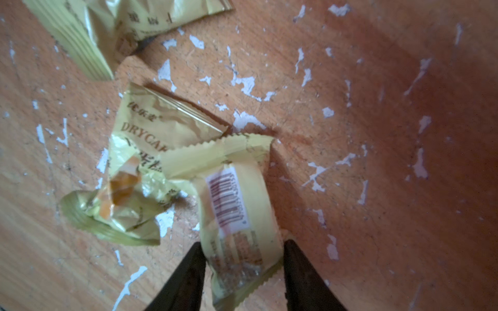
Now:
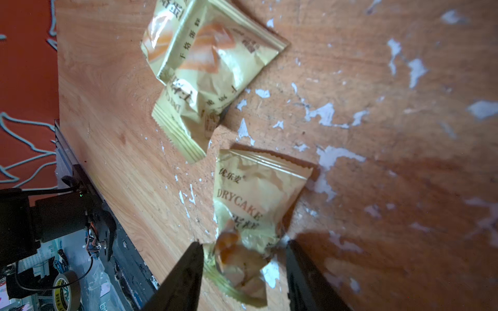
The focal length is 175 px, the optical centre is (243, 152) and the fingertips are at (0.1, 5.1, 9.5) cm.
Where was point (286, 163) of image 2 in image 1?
[206, 117]
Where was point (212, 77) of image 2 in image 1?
out of view
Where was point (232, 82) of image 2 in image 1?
[170, 9]
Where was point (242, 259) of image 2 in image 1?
[139, 203]
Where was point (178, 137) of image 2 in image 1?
[68, 39]
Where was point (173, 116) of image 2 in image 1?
[71, 3]
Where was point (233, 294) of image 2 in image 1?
[121, 240]
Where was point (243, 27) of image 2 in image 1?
out of view
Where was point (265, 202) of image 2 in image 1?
[180, 146]
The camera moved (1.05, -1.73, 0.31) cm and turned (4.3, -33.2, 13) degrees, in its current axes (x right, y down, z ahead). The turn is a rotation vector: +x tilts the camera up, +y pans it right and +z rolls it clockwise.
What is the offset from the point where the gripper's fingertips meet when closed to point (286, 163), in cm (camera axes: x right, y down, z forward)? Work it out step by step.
Match in image 1: (206, 117)
Lens distortion: small, but non-square pixels can throw off triangulation
Depth by eye ≈ 8.8 cm
Right of the camera = (x − centre x) × depth / focal length = (286 − 243) × 8.8 / 175 = 2.2 cm
Down from the camera = (y − centre y) × depth / focal length = (163 − 152) × 8.8 / 175 = 0.6 cm
Offset = (right, down, depth) − fingertips = (2.2, 0.6, 8.8) − (0.1, 5.1, 9.5) = (2.1, -4.5, -0.7) cm
Between the fingers? no
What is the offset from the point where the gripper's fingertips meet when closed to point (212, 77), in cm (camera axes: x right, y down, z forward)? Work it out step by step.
Match in image 1: out of view, so can't triangulate
Depth by eye ≈ 8.7 cm
Right of the camera ≈ -1.5 cm
Down from the camera ≈ -3.4 cm
Offset = (right, down, depth) − fingertips = (-1.5, -3.4, 8.7) − (0.1, 5.1, 9.5) = (-1.6, -8.5, -0.8) cm
Between the fingers? no
